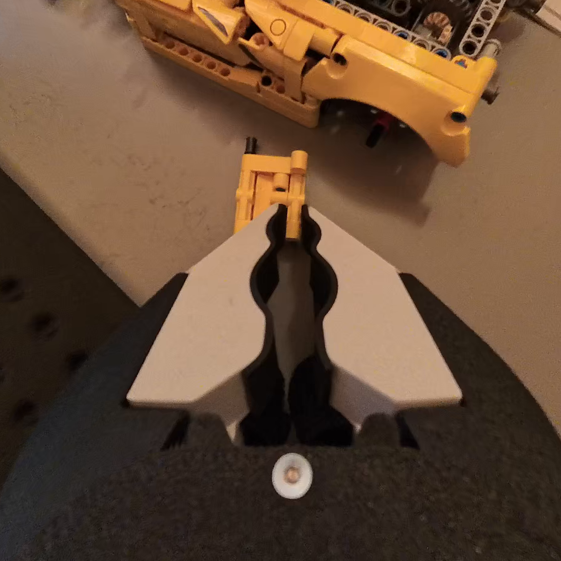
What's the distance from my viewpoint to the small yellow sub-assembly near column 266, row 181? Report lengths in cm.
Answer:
15.3 centimeters
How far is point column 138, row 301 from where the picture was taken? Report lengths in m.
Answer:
0.161 meters
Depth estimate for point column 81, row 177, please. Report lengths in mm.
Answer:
166 millimeters
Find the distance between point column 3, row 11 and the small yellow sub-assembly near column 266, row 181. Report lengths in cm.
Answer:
17.4 centimeters
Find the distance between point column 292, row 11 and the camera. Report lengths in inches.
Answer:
4.5 inches
